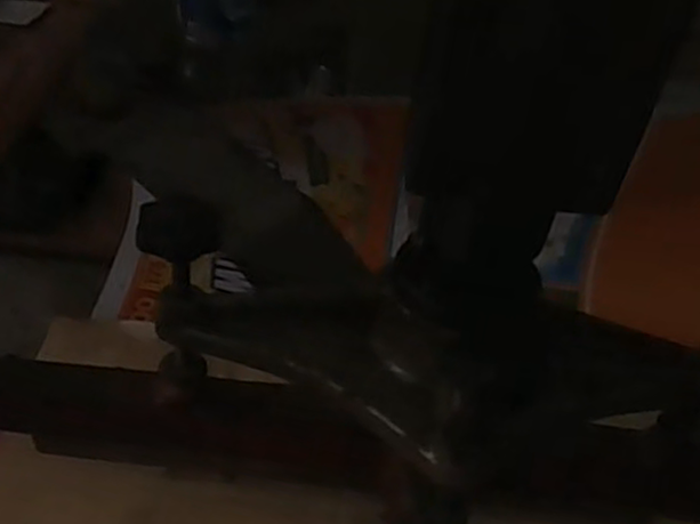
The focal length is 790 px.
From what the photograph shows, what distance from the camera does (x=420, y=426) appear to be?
31.5 cm

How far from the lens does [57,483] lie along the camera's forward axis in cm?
42.8

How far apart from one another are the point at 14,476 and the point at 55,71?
48.3 cm

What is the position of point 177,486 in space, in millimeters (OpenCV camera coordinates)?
(-101, 132, 443)

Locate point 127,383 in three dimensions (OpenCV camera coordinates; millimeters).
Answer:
(-128, 69, 437)

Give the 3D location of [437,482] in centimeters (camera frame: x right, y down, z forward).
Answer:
(3.4, 8.6, 30.3)

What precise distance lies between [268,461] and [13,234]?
310mm

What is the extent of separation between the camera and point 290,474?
458 mm

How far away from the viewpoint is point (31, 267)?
1.975ft

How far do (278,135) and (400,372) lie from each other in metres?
0.289

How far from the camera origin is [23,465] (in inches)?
16.99

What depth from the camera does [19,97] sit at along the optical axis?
0.745 meters

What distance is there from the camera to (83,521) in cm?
41.3

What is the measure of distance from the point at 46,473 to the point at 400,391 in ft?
0.759

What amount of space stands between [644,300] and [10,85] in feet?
2.004

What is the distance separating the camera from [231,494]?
1.457ft

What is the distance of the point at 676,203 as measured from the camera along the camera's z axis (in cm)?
59.9
